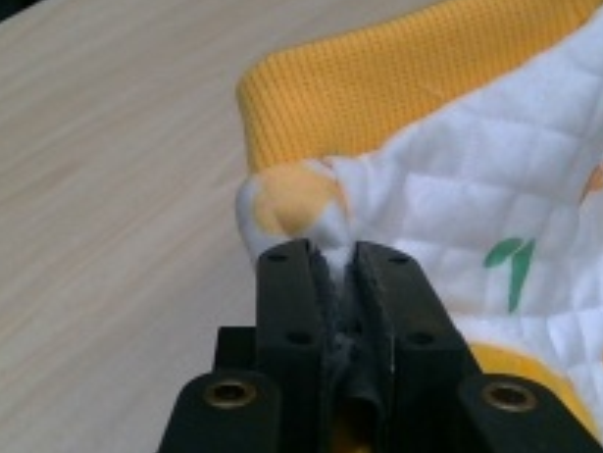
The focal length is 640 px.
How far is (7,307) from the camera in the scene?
25.2 centimetres

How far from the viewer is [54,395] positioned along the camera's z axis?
0.761ft

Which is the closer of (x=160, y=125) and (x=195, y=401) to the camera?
(x=195, y=401)

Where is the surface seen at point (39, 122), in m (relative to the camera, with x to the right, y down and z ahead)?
(-0.129, -0.051, 0.312)

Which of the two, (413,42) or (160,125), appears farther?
(160,125)

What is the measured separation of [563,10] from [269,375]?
8.1cm

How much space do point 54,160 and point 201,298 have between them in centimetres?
10.4

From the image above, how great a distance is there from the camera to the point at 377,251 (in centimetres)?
9.6

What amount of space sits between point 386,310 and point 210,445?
31mm

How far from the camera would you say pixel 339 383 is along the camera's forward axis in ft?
0.294

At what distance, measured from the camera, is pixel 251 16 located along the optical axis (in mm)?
368

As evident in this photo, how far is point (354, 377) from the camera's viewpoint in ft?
0.293

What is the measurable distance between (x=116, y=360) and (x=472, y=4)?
18.9cm

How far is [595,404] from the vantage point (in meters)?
0.117

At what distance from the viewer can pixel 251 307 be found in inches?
10.15

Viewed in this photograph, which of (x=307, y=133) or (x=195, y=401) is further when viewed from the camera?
(x=307, y=133)

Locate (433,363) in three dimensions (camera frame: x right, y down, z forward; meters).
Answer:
(0.015, 0.016, 0.073)

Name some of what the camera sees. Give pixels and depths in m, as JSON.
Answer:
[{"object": "garment", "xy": [539, 192], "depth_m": 0.108}]
